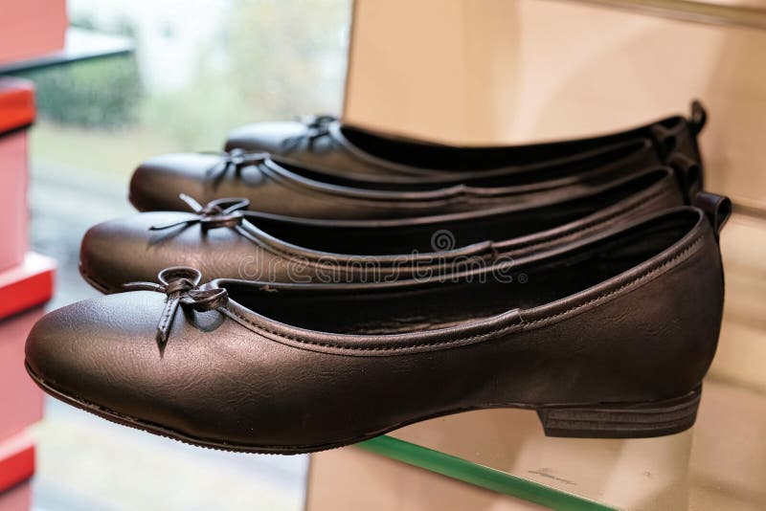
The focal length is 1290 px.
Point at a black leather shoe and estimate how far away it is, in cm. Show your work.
Pixel: (404, 347)
Edge pixels: (35, 376), (720, 319)
Size in pixels = √((720 − 35)² + (376 − 319)²) = 687 px
True size ≈ 24.9 cm
Depth = focal length × true size / size in pixels = 1290 × 24.9 / 687 = 46.8 cm
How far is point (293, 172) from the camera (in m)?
0.57
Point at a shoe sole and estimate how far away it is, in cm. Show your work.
Pixel: (551, 420)
Edge pixels: (53, 396), (694, 420)
Size in pixels = √((694 − 53)² + (420 − 396)²) = 641 px
True size ≈ 24.2 cm
Depth = focal length × true size / size in pixels = 1290 × 24.2 / 641 = 48.7 cm
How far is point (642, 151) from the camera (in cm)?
56.5
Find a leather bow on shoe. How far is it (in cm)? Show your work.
Pixel: (181, 295)
Edge pixels: (125, 290), (227, 293)
Size in pixels = √((227 − 125)² + (293 − 290)²) = 102 px
True size ≈ 3.5 cm
Depth = focal length × true size / size in pixels = 1290 × 3.5 / 102 = 44.3 cm
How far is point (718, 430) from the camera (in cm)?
51.4
